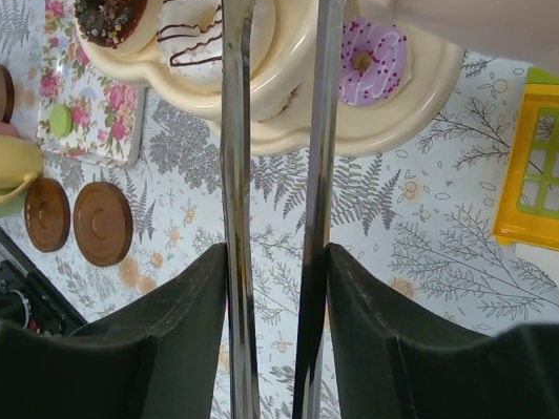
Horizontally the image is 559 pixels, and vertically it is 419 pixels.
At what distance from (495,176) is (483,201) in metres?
0.02

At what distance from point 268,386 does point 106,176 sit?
0.33m

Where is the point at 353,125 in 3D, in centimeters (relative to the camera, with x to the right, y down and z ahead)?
(6.0, -6.8, 33.2)

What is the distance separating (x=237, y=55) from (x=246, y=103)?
0.02 metres

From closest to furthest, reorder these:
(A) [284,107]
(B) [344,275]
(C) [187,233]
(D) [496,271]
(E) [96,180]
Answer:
(B) [344,275] < (D) [496,271] < (A) [284,107] < (C) [187,233] < (E) [96,180]

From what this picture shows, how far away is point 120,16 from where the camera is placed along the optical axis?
24.3cm

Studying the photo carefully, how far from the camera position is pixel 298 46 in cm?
19.6

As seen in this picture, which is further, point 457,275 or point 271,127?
point 271,127

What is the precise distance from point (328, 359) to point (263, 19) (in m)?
0.29

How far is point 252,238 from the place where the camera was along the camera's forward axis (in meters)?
0.41

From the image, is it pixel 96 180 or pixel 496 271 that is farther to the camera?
pixel 96 180

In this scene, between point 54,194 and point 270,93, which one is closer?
point 270,93

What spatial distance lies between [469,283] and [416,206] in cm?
6.7

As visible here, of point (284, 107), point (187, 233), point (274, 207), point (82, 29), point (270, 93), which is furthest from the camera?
point (187, 233)

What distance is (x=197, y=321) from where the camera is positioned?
0.301ft

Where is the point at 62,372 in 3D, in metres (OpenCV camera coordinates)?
(-0.023, 0.017, 0.044)

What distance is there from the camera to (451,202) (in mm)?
305

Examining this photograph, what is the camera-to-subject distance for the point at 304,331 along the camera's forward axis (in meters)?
0.13

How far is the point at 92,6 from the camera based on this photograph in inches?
10.04

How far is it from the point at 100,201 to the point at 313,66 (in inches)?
15.98

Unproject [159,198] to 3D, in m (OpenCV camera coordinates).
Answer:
(-0.139, -0.012, 0.477)

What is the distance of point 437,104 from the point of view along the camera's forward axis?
29.6 cm

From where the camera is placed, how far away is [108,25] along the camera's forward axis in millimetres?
248
